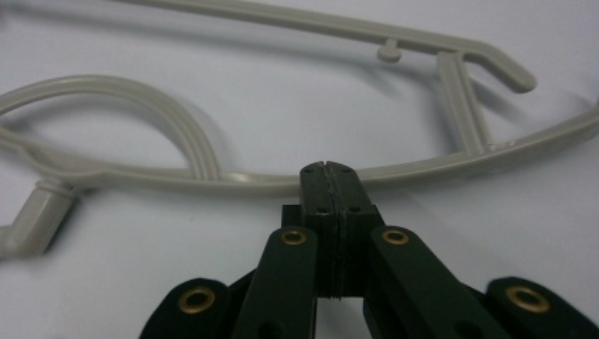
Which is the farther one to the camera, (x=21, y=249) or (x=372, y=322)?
(x=21, y=249)

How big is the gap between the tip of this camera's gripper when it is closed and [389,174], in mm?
26

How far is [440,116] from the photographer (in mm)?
135

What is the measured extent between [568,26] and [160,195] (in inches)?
8.41

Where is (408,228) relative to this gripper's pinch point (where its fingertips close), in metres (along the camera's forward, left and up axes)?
(0.001, -0.032, -0.015)

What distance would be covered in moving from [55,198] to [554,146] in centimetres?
19.1

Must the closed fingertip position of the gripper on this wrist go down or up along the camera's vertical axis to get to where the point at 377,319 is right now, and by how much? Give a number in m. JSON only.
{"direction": "down", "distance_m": 0.027}

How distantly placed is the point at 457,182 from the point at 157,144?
127 millimetres

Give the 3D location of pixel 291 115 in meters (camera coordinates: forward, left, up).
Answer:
(0.140, 0.003, 0.025)

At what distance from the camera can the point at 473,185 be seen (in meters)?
0.119

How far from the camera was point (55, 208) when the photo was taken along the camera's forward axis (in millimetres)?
115

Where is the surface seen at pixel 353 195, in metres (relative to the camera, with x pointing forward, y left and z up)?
(0.082, -0.015, -0.007)

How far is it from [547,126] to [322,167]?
0.344ft

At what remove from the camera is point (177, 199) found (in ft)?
0.403

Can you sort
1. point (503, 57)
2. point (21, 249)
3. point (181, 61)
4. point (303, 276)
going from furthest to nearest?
point (181, 61)
point (503, 57)
point (21, 249)
point (303, 276)

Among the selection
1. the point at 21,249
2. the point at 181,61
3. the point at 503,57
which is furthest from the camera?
the point at 181,61

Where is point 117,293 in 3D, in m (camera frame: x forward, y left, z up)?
(0.108, 0.064, -0.044)

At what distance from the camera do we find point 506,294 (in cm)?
5.7

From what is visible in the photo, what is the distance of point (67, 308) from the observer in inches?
4.17

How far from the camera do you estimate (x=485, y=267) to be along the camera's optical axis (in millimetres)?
105

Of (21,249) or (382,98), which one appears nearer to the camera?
(21,249)

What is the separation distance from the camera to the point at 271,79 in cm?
15.1

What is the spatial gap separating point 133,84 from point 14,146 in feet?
0.183

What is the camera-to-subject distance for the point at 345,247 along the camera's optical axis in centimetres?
7.6

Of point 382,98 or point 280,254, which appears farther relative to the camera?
point 382,98

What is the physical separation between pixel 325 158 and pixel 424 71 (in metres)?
0.068

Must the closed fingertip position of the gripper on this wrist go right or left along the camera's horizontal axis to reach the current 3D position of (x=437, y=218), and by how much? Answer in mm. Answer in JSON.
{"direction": "right", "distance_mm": 43}
